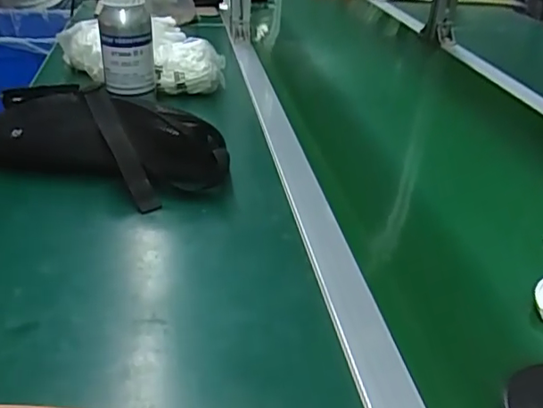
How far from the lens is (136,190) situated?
0.587m

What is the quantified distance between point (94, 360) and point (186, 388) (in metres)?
0.071

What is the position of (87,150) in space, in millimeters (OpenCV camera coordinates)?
(-209, -61, 624)

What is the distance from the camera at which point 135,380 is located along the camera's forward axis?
0.382 meters

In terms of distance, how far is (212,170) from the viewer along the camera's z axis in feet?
1.984

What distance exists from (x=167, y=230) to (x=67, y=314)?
14.3 centimetres

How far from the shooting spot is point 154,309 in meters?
0.442

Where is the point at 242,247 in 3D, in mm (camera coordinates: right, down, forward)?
(-28, 41, 524)

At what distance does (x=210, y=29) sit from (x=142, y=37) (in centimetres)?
51.3

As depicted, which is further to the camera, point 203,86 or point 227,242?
point 203,86

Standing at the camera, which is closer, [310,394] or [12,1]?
[310,394]

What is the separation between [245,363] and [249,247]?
0.141 metres

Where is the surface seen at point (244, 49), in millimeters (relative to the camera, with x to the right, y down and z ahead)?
(-55, -313, 1131)

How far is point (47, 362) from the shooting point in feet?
1.280

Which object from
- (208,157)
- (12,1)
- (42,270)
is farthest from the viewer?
(12,1)

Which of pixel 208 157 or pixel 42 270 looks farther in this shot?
pixel 208 157

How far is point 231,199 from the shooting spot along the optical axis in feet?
1.968

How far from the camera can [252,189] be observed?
61.5cm

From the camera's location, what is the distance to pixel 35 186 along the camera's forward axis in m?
0.610

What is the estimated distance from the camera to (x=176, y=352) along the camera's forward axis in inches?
16.11

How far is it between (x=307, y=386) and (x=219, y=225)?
0.220 metres

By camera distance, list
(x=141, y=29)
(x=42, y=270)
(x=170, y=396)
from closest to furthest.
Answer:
(x=170, y=396), (x=42, y=270), (x=141, y=29)

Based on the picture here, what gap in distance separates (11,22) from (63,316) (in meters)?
1.904
